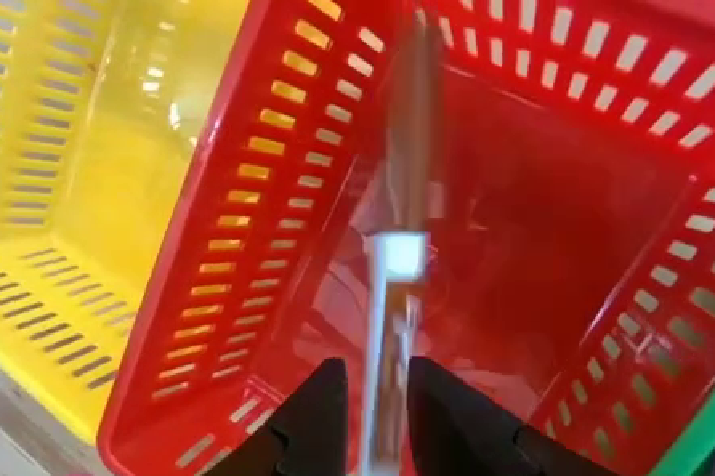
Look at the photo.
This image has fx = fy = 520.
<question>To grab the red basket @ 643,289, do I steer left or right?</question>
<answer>right</answer>
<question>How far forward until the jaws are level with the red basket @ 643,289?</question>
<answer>roughly 2.6 centimetres</answer>
